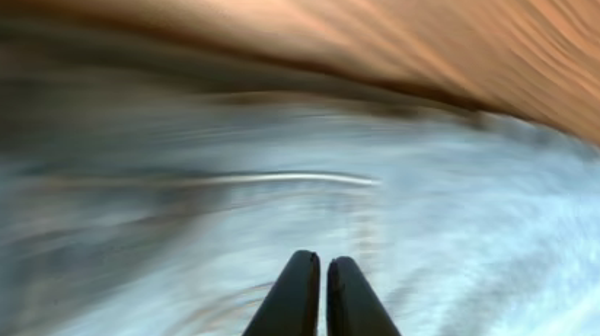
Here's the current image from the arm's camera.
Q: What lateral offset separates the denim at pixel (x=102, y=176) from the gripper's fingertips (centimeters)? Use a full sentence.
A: The arm's lateral step to align the jaws with the denim at pixel (x=102, y=176) is 7.3 centimeters left.
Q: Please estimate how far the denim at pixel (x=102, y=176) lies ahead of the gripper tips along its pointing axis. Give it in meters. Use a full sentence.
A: In the gripper's forward direction, the gap from the tips to the denim at pixel (x=102, y=176) measures 0.058 meters.
